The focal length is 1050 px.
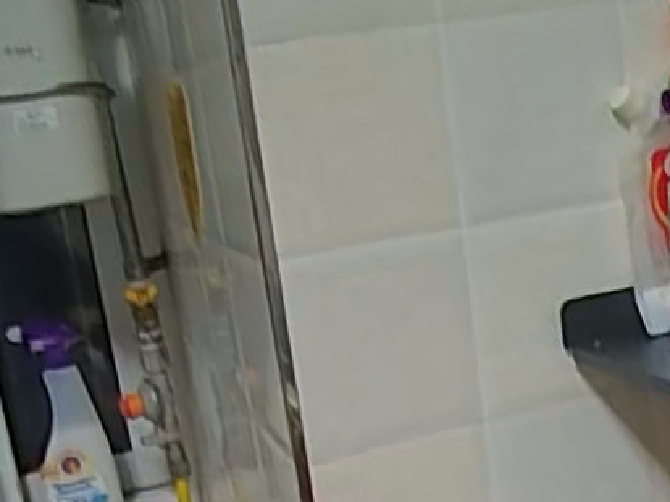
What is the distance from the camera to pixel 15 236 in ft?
4.111

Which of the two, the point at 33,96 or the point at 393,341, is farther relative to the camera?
the point at 33,96

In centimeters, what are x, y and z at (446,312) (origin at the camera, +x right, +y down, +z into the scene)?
(8.5, 4.7, 80.2)

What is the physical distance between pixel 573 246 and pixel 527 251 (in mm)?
36

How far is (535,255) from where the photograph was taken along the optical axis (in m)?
0.775

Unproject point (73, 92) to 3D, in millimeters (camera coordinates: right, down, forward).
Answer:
(-257, -155, 1065)

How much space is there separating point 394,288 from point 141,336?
528 millimetres

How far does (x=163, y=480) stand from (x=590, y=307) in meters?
0.794

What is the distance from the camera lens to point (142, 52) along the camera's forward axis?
1304 millimetres

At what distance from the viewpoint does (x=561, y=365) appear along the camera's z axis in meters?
0.818

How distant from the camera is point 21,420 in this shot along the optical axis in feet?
4.445

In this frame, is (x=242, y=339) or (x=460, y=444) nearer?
(x=460, y=444)

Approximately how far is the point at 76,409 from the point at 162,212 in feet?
0.974

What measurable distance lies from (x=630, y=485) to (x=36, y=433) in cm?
80.5

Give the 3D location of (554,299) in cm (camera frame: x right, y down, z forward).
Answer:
(16.7, 3.7, 79.2)

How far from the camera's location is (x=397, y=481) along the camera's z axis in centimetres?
78.7

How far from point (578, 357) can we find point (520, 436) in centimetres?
7.6

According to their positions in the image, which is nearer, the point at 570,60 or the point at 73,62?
the point at 570,60

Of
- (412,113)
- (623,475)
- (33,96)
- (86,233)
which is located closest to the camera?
(412,113)

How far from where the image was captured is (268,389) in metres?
1.260

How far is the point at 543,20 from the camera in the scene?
2.681 feet

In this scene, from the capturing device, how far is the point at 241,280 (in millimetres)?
1215

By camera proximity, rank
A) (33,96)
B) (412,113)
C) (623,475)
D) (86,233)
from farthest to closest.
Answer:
1. (86,233)
2. (33,96)
3. (623,475)
4. (412,113)
